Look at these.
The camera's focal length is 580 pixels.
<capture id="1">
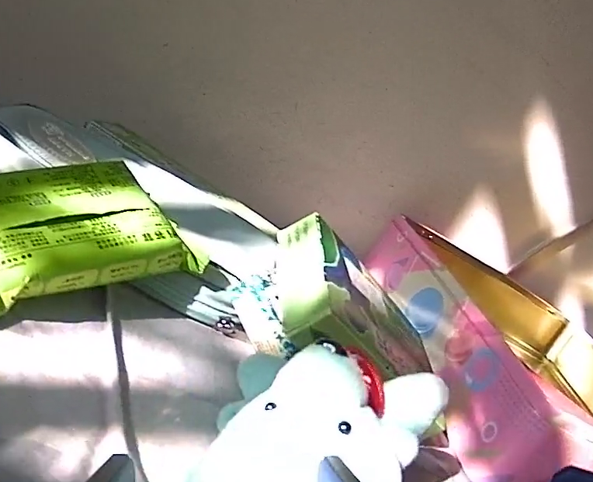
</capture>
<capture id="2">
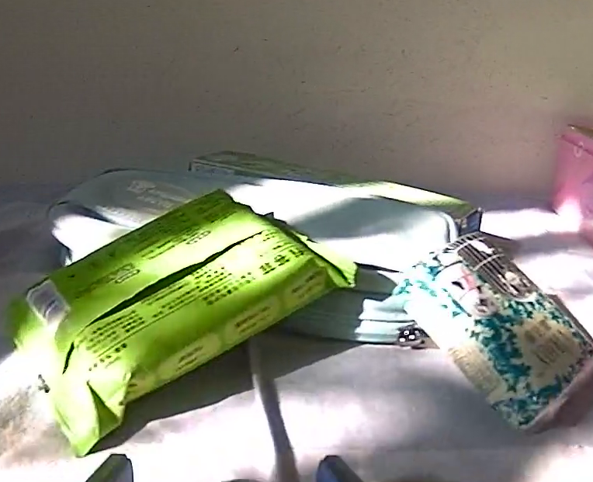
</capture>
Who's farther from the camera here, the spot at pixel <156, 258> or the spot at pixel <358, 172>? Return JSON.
{"result": "spot at pixel <358, 172>"}
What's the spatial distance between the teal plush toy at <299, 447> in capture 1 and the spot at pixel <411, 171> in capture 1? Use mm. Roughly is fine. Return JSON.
{"result_mm": 424}
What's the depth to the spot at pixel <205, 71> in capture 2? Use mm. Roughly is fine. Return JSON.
{"result_mm": 428}
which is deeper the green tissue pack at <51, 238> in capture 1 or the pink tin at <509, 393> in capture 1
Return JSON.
{"result": "pink tin"}
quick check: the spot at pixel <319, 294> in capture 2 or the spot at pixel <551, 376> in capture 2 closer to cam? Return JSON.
{"result": "spot at pixel <551, 376> in capture 2"}
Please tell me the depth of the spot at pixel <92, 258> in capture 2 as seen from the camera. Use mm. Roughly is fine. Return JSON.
{"result_mm": 237}
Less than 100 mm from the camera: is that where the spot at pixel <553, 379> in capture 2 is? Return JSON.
{"result": false}
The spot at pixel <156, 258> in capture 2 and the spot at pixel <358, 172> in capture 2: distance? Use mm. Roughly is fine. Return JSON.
{"result_mm": 267}
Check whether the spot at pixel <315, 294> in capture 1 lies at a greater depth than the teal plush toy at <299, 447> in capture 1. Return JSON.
{"result": true}
